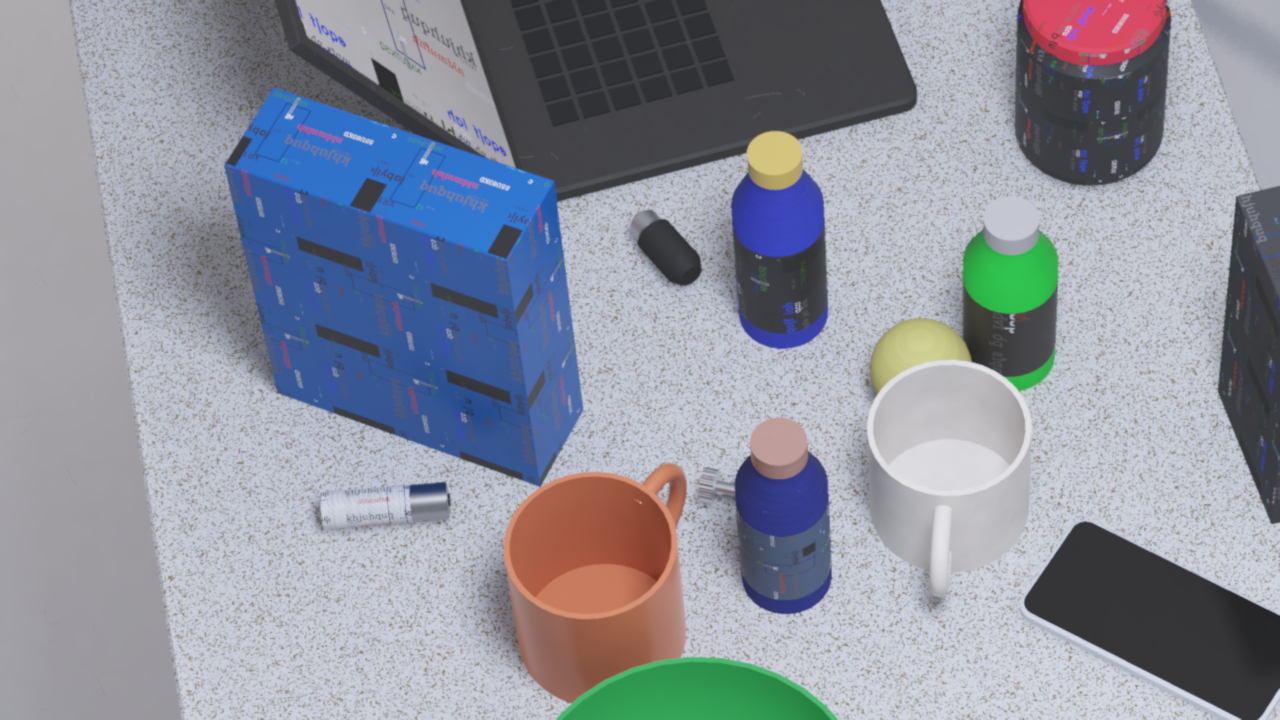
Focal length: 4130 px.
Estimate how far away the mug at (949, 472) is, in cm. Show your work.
Physical size ≈ 12.4 cm
Endpoints: (949, 360), (949, 588)
Size in the image = 588 - 360 = 228 px
Depth = focal length × physical size / size in the image = 4130 × 12.4 / 228 = 224.6 cm
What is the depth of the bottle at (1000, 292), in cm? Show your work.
Physical size ≈ 5.1 cm
Endpoints: (963, 292), (1057, 294)
Size in the image = √((1057 - 963)² + (294 - 292)²) = 94 px
Depth = focal length × physical size / size in the image = 4130 × 5.1 / 94 = 224.1 cm
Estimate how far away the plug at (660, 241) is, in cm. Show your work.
Physical size ≈ 5.4 cm
Endpoints: (636, 214), (695, 280)
Size in the image = √((695 - 636)² + (280 - 214)²) = 89 px
Depth = focal length × physical size / size in the image = 4130 × 5.4 / 89 = 250.6 cm
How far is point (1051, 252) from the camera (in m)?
2.25
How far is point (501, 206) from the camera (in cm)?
214.1
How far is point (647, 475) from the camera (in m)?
2.30
